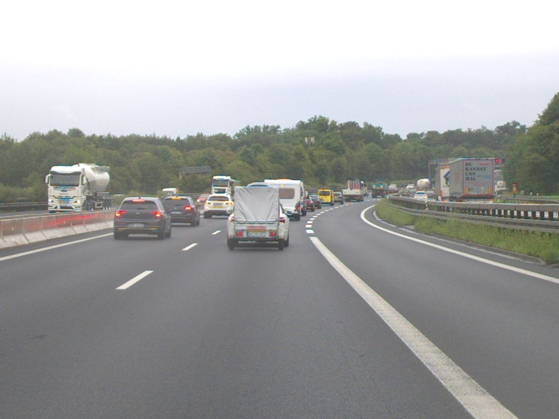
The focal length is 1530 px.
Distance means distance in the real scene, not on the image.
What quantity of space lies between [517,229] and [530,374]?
3243cm

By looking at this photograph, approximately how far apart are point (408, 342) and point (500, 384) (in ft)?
11.3

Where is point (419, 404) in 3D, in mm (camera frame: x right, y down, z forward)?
(1030, 1426, 11206)

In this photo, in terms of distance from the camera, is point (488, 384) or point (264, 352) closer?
point (488, 384)

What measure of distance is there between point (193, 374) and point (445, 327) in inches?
219

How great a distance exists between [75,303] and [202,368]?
8.22 meters

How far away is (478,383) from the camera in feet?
40.9

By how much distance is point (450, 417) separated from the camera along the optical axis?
10334 millimetres

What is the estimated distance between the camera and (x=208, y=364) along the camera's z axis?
13.7 metres

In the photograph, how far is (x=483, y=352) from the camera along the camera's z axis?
14.8m

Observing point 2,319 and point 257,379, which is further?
point 2,319

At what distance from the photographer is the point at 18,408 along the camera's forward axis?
11.0 metres

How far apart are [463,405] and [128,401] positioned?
2456 millimetres

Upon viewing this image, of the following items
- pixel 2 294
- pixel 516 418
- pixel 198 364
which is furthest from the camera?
pixel 2 294

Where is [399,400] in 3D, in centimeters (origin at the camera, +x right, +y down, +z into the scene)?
(90, 142, 1142)

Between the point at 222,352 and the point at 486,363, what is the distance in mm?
2631

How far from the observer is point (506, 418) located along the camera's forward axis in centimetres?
1052

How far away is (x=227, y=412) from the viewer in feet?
35.4

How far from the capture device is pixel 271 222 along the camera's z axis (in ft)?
137

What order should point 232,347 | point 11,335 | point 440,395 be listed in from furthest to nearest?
point 11,335, point 232,347, point 440,395

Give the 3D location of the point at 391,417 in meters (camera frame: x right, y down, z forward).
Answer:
(0.78, 1.43, 10.58)

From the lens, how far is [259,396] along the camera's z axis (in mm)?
11461

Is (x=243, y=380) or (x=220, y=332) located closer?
(x=243, y=380)
